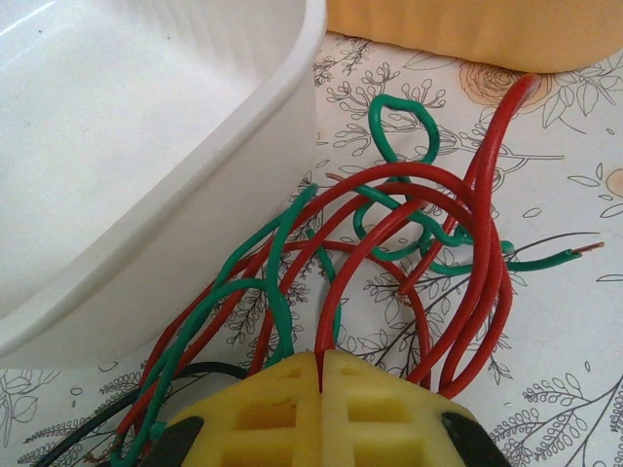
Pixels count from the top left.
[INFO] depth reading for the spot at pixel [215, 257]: 5.1 inches.
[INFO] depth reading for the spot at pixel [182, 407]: 4.9 inches.
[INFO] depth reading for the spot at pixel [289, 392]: 2.8 inches.
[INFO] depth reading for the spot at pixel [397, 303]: 5.1 inches.
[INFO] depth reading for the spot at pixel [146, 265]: 3.9 inches.
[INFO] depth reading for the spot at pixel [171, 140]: 6.9 inches.
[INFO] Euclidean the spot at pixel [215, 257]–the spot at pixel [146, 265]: 1.3 inches.
